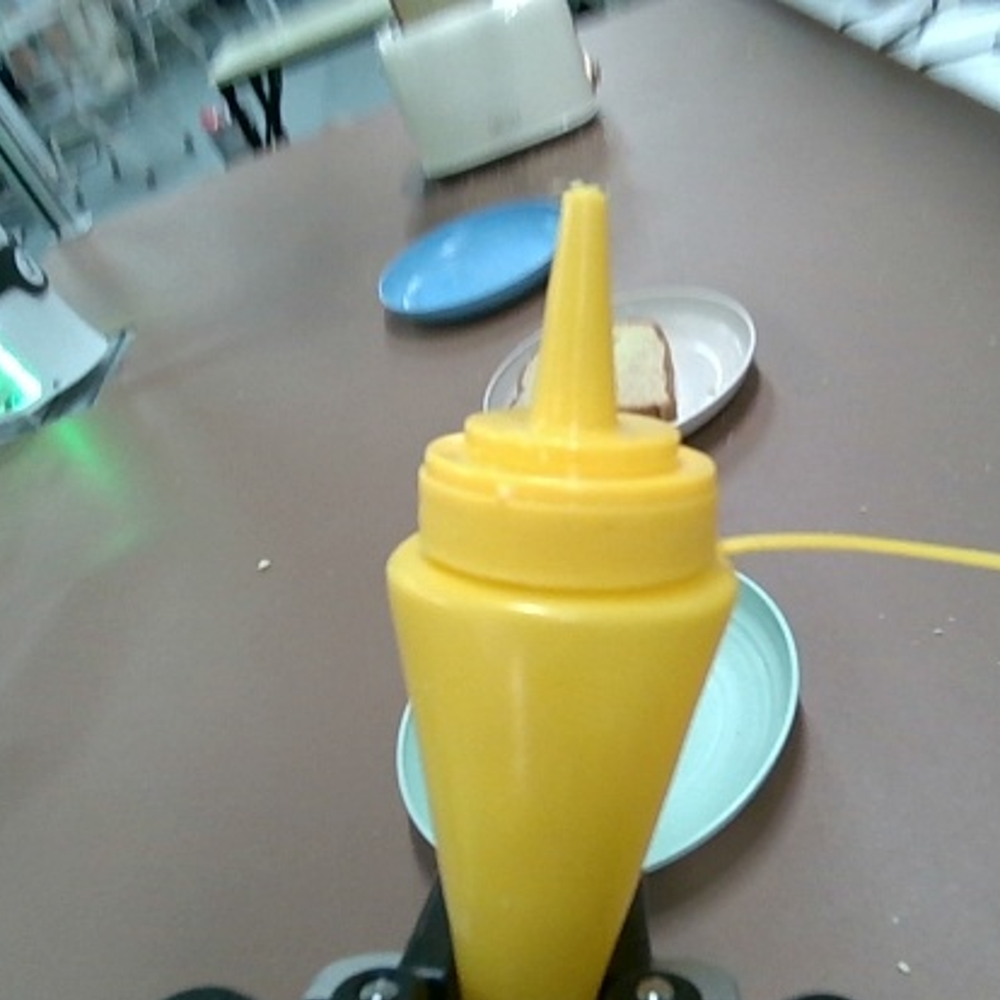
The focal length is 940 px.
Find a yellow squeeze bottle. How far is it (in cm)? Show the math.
Position in the image: (561, 590)
Edges: (400, 638), (688, 720)
Span in pixels = √((688 − 400)² + (720 − 638)²) = 299 px
True span ≈ 3.4 cm
Depth = focal length × true span / span in pixels = 940 × 3.4 / 299 = 10.7 cm
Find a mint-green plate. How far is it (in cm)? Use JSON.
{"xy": [742, 718], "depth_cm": 43.0}
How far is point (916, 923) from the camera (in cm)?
35.0
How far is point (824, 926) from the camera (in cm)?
35.9
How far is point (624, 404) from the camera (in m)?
0.607
